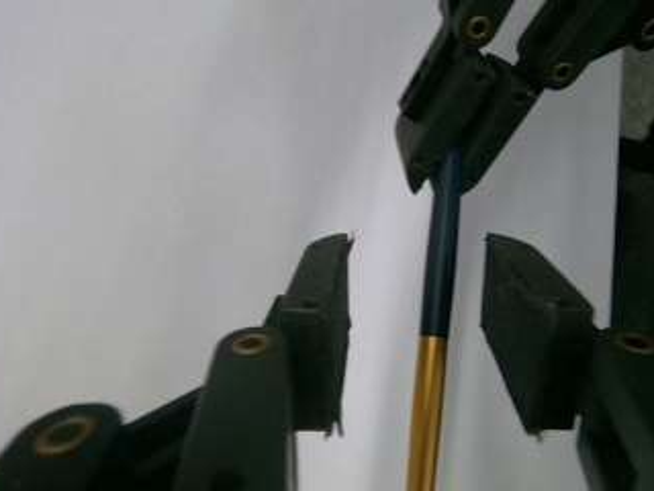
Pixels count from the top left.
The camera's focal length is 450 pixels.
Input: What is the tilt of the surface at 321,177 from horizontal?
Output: 0°
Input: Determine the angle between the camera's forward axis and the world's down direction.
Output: 15°
